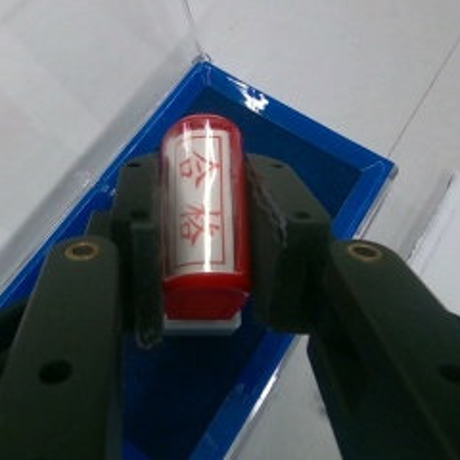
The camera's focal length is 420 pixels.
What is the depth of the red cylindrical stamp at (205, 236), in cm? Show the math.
Physical size ~ 5.0 cm
Edge pixels: (202, 115), (208, 318)
Size in pixels = sqrt((208 - 202)**2 + (318 - 115)**2) = 203 px
Distance from the camera = focal length * physical size / size in pixels = 420 * 5.0 / 203 = 10.3 cm
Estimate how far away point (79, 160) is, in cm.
16.6
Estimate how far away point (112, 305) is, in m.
0.067
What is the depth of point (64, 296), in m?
0.068
